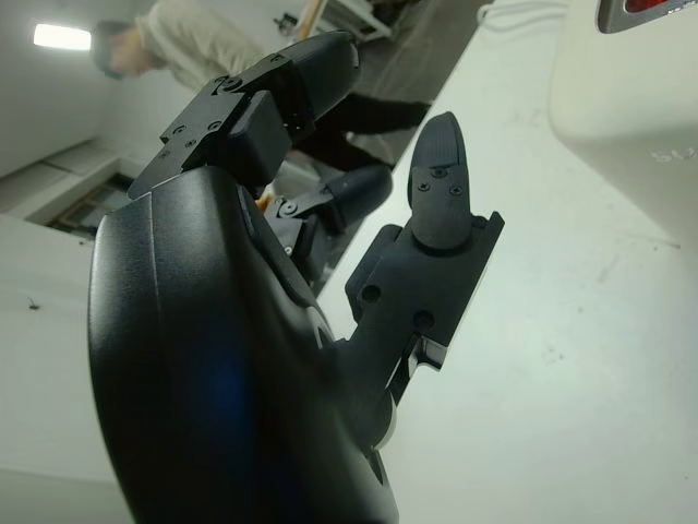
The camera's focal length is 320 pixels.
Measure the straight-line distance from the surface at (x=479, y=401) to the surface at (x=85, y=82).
3.98 metres

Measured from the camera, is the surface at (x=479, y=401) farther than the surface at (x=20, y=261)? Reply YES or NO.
NO

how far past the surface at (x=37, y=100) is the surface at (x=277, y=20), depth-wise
0.47 metres

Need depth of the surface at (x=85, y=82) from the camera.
2.92 metres

